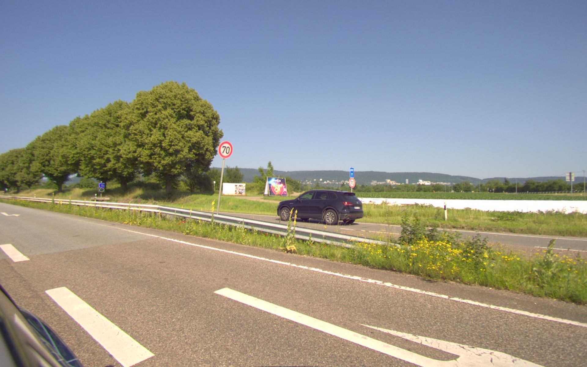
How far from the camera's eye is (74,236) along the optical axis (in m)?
9.55

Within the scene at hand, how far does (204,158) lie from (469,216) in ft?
110

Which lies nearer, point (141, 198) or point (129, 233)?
point (129, 233)

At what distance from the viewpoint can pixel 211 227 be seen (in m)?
9.51

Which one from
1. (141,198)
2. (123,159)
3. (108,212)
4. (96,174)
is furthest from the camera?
(96,174)

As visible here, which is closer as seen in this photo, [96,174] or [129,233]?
[129,233]

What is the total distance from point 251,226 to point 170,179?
1426 inches

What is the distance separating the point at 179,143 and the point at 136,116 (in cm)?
675

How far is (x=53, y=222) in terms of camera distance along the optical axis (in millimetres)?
14262

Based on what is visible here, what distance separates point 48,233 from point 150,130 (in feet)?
100.0

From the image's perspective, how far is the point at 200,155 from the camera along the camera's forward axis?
135 ft

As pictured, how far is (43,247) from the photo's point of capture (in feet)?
25.7

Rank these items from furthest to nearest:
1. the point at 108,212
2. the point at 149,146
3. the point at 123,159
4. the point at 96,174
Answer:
the point at 96,174
the point at 123,159
the point at 149,146
the point at 108,212

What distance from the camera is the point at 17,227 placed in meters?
12.2

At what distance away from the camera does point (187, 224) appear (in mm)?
10659

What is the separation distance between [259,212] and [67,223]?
43.6 ft

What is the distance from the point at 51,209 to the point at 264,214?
612 inches

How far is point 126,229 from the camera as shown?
1116cm

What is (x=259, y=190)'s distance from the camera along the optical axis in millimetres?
56739

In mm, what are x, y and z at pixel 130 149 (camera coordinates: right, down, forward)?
(-19510, -3984, 37466)

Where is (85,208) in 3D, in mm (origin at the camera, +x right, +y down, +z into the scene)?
(-11909, 1469, 17826)

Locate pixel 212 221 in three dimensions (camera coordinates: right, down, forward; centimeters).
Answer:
(-268, 135, 1075)
